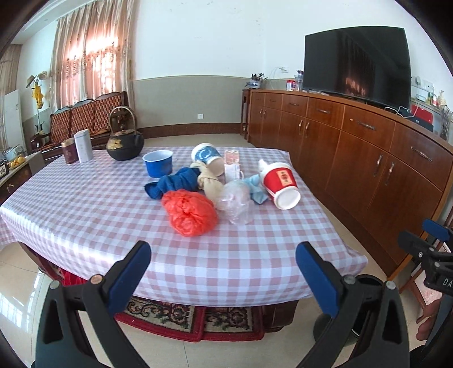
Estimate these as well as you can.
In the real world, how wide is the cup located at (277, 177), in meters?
0.061 m
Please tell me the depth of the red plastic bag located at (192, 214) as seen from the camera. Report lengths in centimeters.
24.6 cm
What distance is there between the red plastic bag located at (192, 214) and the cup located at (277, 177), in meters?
0.178 m
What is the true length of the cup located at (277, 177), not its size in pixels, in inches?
3.9 in
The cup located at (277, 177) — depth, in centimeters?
32.1 cm
